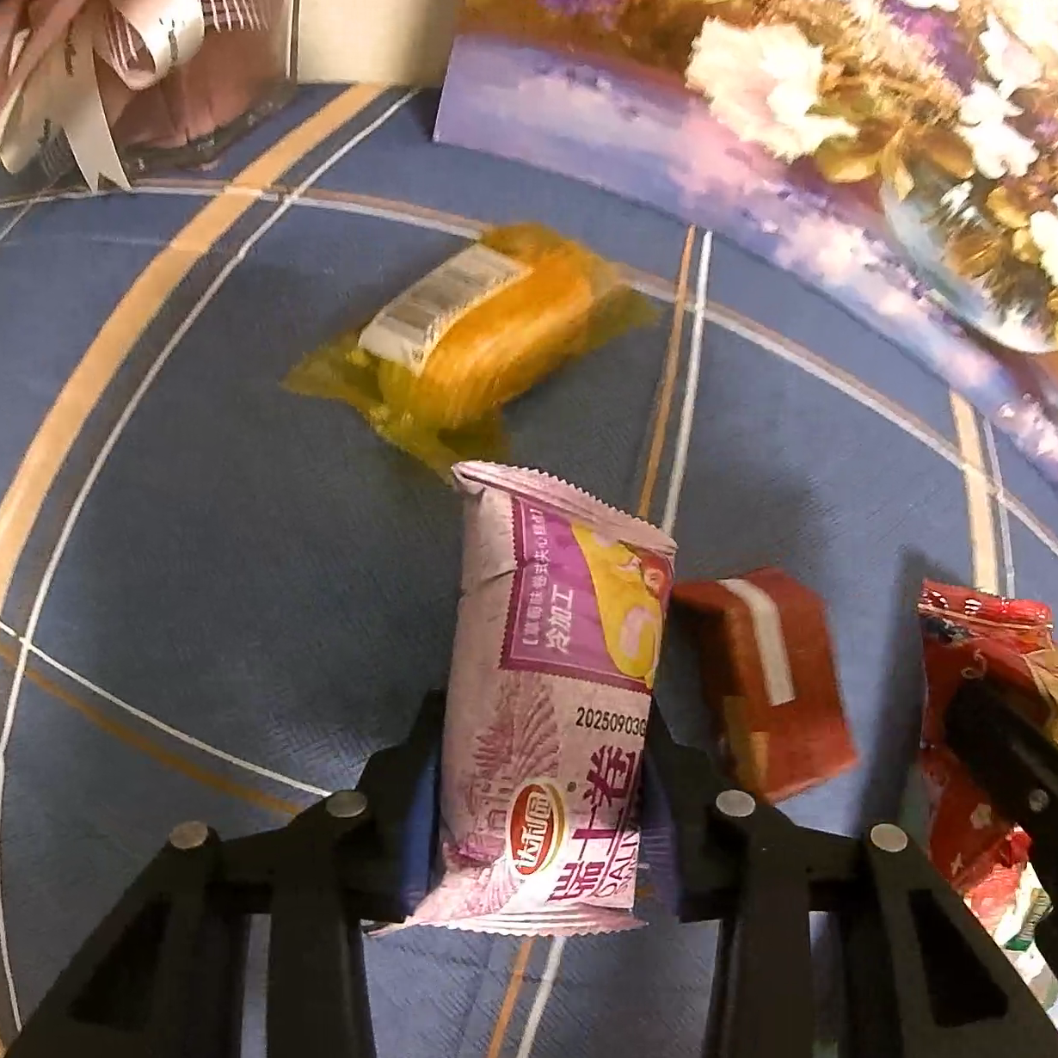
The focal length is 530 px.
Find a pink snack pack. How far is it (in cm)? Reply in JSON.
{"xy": [566, 711], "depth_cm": 9.3}
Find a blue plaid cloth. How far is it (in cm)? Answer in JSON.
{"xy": [191, 539], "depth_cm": 14.2}
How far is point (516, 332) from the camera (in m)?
0.142
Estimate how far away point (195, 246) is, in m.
0.171
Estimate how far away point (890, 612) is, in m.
0.190
